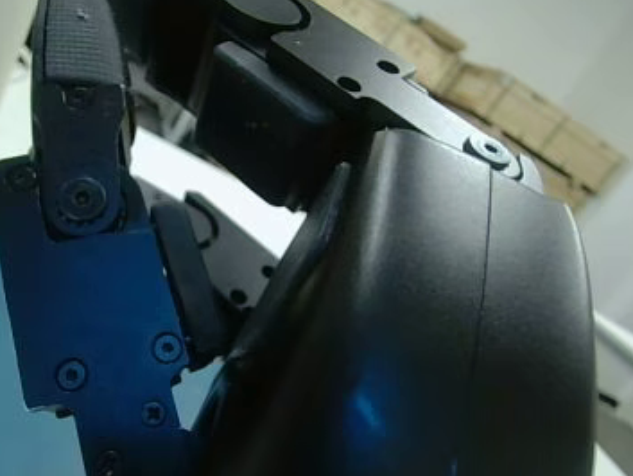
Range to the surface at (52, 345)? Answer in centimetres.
6.8

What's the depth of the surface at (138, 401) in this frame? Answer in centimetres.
7.0

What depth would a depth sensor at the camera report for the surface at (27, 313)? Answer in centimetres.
6.7

